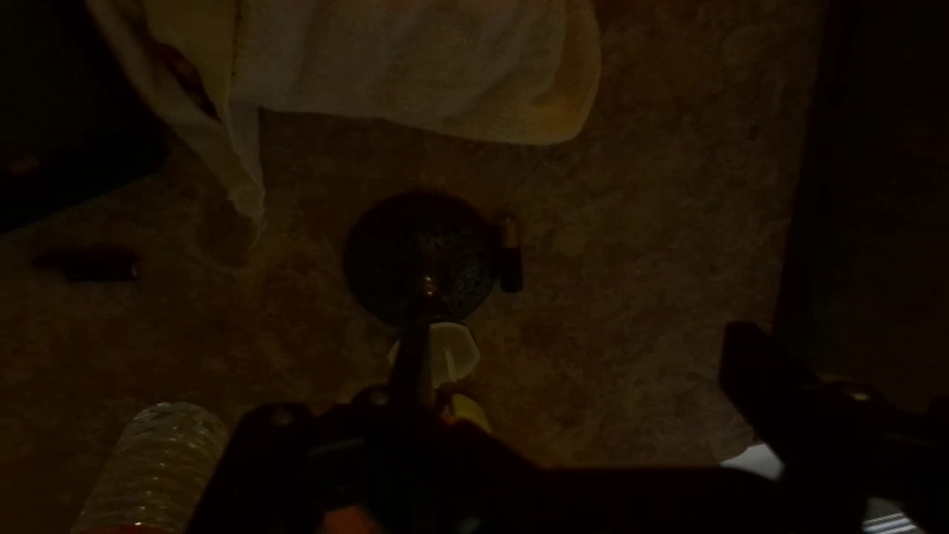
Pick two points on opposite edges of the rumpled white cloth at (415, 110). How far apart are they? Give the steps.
Physical size ≈ 20.9 cm
Edges: (152, 110), (589, 110)
Apparent size = 589 - 152 = 437 px
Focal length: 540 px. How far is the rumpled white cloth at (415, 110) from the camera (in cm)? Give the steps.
Distance from the camera = focal length * physical size / apparent size = 540 * 20.9 / 437 = 25.8 cm
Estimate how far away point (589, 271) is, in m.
0.357
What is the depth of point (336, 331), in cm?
34.9
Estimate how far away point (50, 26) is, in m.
0.242
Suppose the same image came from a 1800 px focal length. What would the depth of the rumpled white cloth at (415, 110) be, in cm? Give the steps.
Distance from the camera = focal length * physical size / apparent size = 1800 * 20.9 / 437 = 86.1 cm
